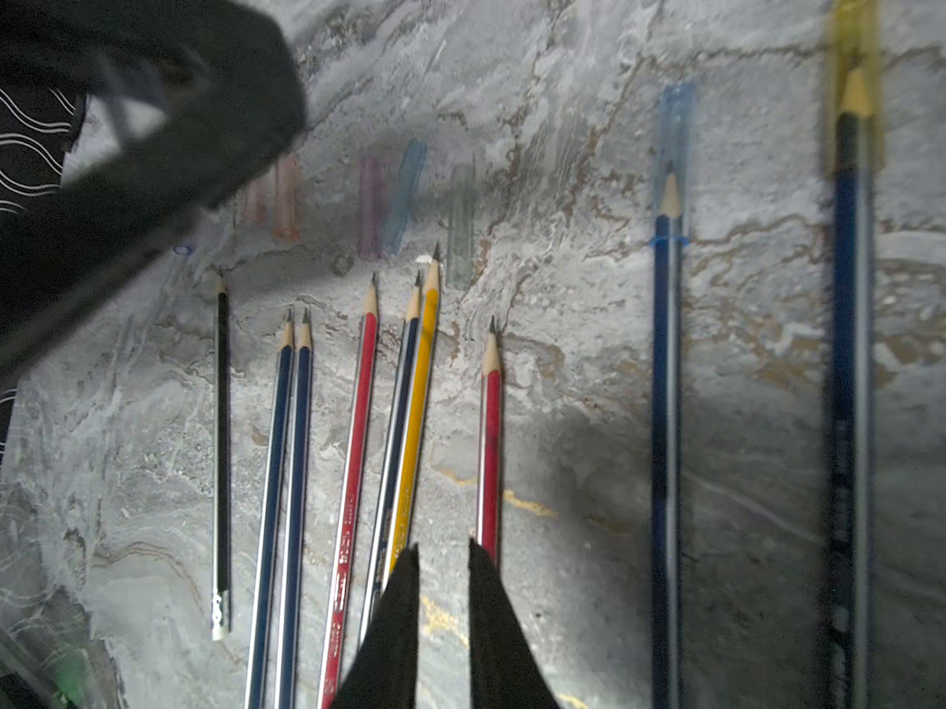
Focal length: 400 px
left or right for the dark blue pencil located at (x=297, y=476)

left

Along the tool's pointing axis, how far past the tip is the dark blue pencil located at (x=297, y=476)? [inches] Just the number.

3.0

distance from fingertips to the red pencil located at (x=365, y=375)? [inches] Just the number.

3.6

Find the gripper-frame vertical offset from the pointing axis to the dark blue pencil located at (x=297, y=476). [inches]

down: 1.7

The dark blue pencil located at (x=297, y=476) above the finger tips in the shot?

yes

